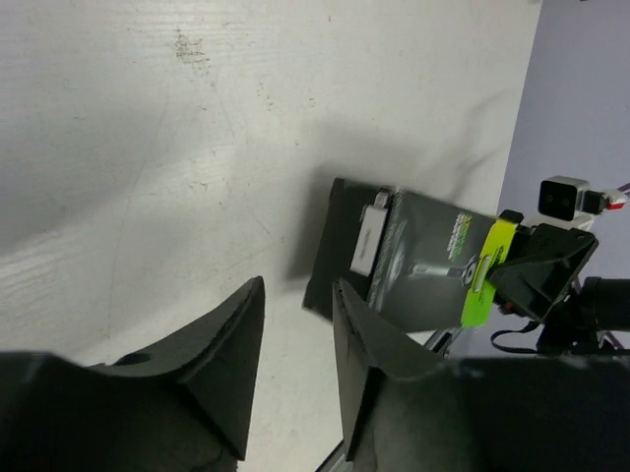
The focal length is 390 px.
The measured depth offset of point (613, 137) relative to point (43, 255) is 459 mm.
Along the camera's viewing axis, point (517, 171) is 738 mm out.
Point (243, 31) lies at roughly 202 mm from the camera.
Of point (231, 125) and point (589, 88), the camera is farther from point (589, 88).
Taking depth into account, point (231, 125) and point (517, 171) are 685 mm apart.
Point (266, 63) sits 220 mm from the camera.
